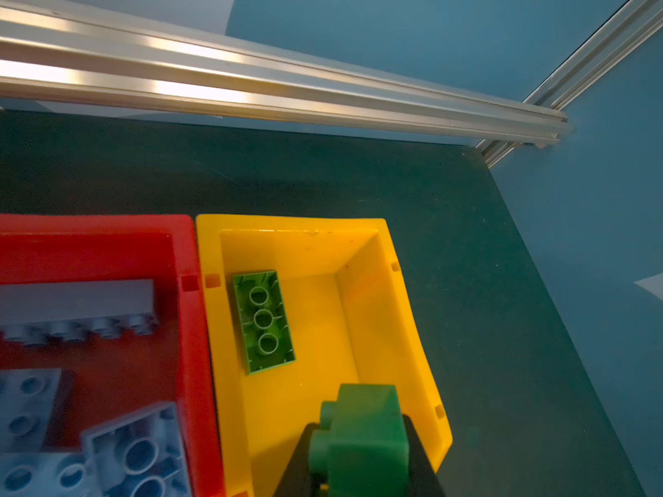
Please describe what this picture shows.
The picture shows a gripper holding a green block above a yellow bin that contains a green toy brick, beside a red bin of greyish-blue bricks on a dark green surface with a metal rail behind.
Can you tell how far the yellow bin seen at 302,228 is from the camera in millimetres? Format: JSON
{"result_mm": 172}
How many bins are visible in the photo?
There are two bins visible in the photo.
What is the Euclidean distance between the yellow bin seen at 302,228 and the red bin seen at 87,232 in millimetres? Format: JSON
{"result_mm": 98}
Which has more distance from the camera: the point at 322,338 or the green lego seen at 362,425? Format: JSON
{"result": "point at 322,338"}
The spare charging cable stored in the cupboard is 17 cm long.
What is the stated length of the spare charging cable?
The spare charging cable is stated to be 17 cm long.
